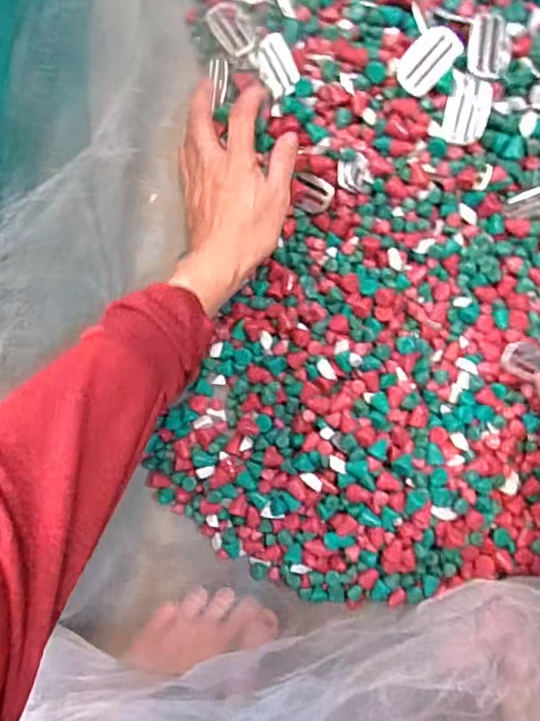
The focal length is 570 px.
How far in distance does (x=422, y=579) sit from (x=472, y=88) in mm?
367

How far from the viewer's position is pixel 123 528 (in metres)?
0.472

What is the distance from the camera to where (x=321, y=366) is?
0.450 metres

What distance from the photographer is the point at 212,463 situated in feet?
1.510

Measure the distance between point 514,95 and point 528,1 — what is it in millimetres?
60

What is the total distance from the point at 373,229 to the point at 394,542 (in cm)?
24.3

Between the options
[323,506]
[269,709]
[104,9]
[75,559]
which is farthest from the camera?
[323,506]

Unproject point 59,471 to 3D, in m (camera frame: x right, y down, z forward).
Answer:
(-0.092, 0.049, 0.252)

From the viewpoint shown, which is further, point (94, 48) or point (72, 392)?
point (94, 48)

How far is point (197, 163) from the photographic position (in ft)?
1.413

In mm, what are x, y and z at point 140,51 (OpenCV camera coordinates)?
(-88, -210, 391)

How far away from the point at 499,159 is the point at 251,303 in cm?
21.3

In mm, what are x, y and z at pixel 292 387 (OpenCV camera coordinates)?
(18, 21, 459)

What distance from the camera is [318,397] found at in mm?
439

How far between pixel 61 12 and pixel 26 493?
292 millimetres

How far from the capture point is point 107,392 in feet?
0.962

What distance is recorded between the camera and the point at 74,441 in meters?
0.263

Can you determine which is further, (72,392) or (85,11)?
(85,11)

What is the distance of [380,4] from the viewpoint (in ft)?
1.366

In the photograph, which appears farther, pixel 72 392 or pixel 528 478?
pixel 528 478

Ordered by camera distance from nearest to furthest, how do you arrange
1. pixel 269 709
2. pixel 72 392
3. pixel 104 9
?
pixel 72 392 → pixel 269 709 → pixel 104 9

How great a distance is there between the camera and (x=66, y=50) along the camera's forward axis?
0.361 metres

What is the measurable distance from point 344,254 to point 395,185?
6.5cm
